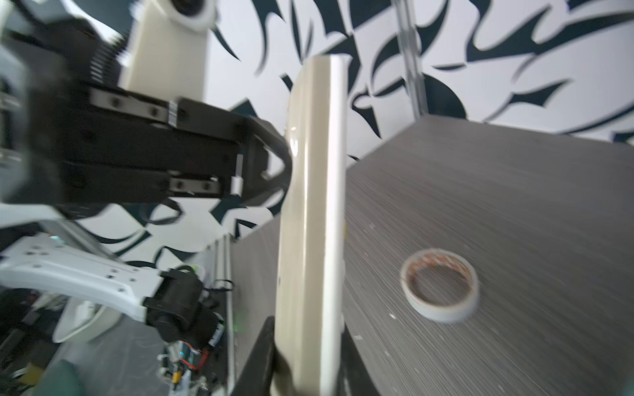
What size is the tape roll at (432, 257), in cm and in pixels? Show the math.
Real size ≈ 9.5 cm
Opposite edges: (439, 249), (439, 321)
Size in the image = 321 − 249 = 72 px
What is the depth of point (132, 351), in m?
0.509
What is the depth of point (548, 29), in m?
0.391
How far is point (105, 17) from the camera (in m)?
0.456
